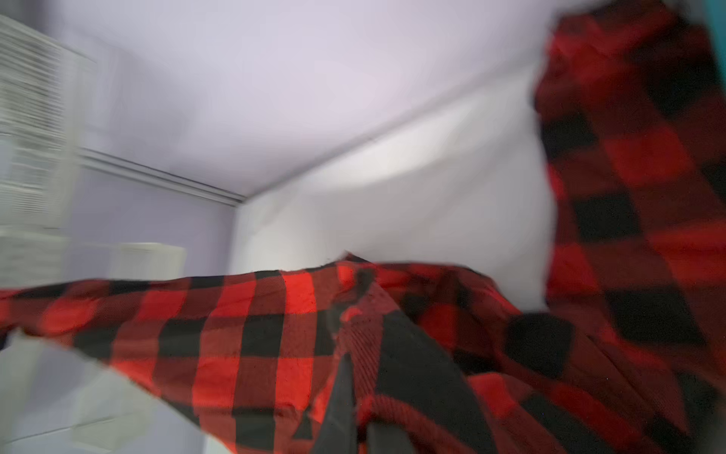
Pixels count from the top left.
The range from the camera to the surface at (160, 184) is 25 inches.
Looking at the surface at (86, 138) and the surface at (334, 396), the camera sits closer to the surface at (334, 396).
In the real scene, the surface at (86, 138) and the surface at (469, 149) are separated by 28 inches, point to point.
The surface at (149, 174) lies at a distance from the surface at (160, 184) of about 1 inch.
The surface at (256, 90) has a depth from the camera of 15 inches.
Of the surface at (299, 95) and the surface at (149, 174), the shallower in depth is the surface at (299, 95).
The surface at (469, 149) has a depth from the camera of 12 inches.
